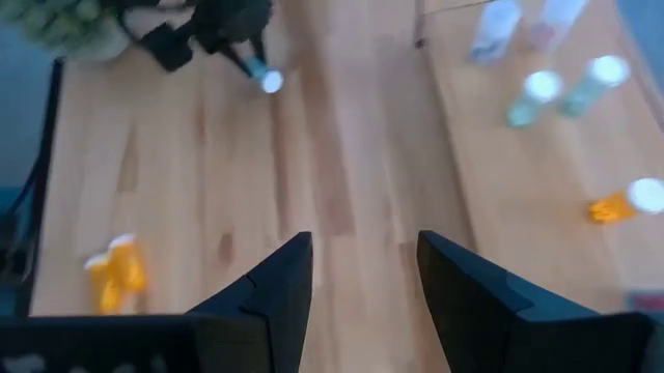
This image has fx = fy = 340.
Please provide the x, y, z coordinates, in cm, of the white-capped bottle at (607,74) in a frame centered at the closed fingertips of the gripper and aligned with the camera (x right, y down, z forward). [21.6, -11.4, 17.0]
